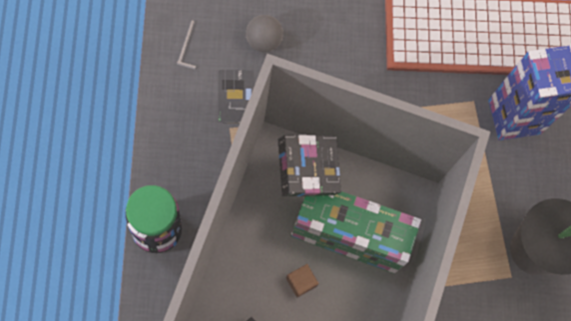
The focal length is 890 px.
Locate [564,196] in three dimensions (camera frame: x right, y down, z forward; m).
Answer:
(0.421, 0.055, 1.348)

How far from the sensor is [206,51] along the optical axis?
1.375 metres

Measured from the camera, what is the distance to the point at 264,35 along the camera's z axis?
52.44 inches

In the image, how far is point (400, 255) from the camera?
1.197 meters

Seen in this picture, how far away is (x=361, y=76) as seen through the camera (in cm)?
138.2

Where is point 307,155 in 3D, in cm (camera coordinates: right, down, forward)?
(3.0, -0.7, 118.3)

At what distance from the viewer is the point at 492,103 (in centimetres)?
136.8

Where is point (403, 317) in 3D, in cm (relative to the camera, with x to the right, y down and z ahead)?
(16.1, 21.4, 121.2)

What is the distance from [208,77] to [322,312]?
1.300 ft

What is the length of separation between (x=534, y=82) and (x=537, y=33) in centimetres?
23.3

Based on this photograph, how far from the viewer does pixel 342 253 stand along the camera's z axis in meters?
1.280

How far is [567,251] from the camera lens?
1.221 meters

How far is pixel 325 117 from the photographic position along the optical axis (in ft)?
4.075

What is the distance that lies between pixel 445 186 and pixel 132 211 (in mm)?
436

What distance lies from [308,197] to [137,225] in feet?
0.765

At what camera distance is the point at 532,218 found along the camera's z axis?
4.041ft
